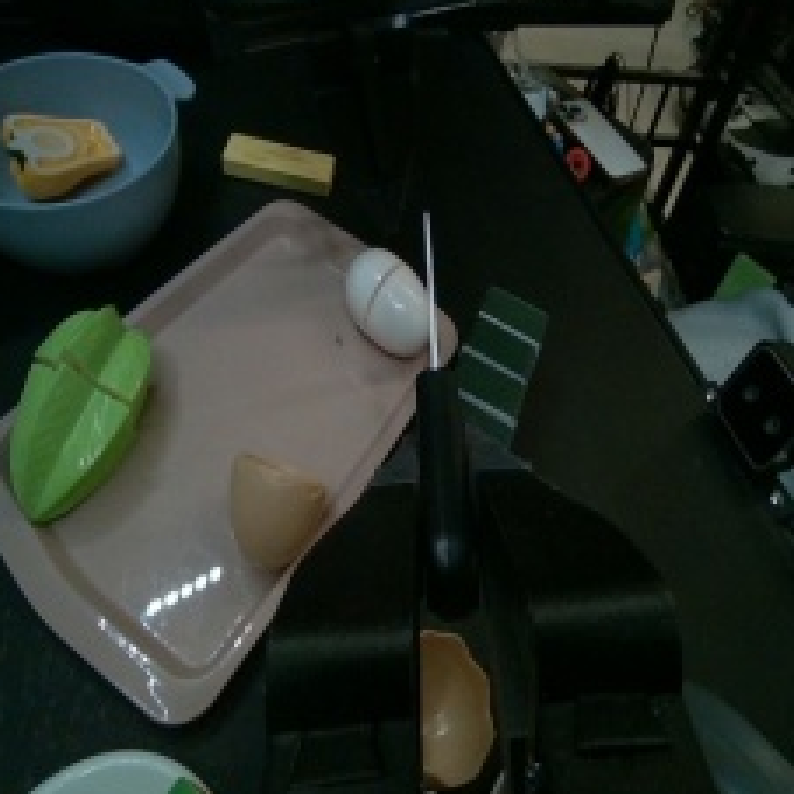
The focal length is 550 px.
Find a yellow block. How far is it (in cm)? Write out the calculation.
Position in the image: (285, 162)
Edges: (226, 153), (331, 177)
Size in pixels = sqrt((331 - 226)**2 + (177 - 153)**2) = 108 px
Real size ~ 8.5 cm
Depth = focal length * real size / size in pixels = 550 * 8.5 / 108 = 43.3 cm
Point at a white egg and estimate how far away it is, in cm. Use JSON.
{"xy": [397, 295], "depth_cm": 34.6}
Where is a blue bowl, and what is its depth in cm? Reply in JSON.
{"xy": [89, 229], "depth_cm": 32.8}
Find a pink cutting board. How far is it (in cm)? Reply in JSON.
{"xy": [194, 610], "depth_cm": 26.4}
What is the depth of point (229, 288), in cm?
37.6
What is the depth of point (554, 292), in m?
0.437
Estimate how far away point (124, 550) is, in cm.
27.3
